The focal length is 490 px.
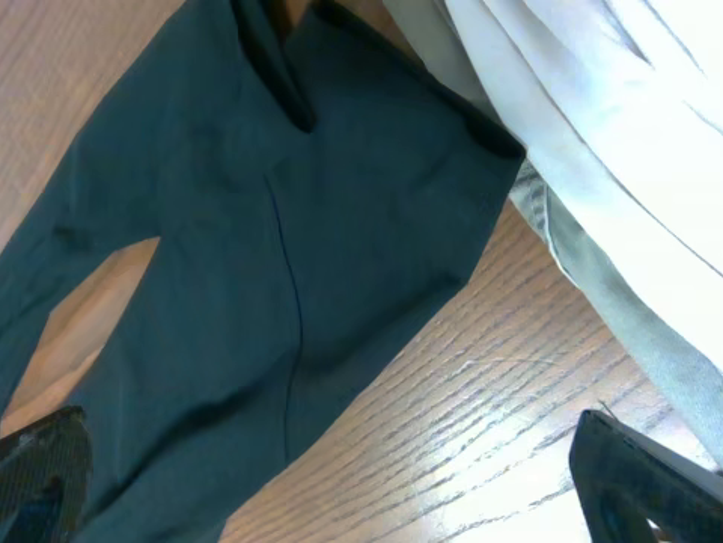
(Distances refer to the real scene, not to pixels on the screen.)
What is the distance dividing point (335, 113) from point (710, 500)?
184mm

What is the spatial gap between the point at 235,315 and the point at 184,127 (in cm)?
9.9

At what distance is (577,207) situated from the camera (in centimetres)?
15.8

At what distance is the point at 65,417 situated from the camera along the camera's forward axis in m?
0.08

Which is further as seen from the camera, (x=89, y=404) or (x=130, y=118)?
(x=89, y=404)

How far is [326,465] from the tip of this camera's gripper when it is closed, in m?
0.16

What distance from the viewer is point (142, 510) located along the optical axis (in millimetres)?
291

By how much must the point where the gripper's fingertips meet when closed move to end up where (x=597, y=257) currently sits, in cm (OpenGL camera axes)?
(8.5, 3.9, -7.4)

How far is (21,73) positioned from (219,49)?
0.487ft

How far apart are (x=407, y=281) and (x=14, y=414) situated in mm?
306

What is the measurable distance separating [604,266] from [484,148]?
0.06m

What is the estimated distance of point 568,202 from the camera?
16.0 centimetres

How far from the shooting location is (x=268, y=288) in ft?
0.78

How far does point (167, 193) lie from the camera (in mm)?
251

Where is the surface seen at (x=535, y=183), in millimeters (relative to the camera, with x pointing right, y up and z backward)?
(61, 31, -175)

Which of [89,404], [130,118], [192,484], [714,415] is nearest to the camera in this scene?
[714,415]

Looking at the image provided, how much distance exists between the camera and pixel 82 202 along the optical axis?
0.898ft

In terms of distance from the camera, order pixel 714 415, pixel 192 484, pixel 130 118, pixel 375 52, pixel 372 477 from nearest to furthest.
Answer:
pixel 714 415
pixel 375 52
pixel 372 477
pixel 130 118
pixel 192 484

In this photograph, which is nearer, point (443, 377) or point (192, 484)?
point (443, 377)

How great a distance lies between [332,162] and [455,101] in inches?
2.29

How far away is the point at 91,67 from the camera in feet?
0.85

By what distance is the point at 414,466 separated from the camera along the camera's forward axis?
0.22m

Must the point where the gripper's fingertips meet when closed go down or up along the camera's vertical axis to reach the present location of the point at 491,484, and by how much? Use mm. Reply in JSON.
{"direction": "down", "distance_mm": 56}

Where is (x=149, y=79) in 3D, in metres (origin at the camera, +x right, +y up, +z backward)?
(-0.110, 0.099, -0.245)

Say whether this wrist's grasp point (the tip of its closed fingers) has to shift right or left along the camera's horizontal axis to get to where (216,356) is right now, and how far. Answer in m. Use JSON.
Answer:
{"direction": "left", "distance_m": 0.071}

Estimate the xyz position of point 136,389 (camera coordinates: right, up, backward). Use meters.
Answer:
(-0.133, -0.070, -0.279)

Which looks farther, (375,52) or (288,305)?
(288,305)
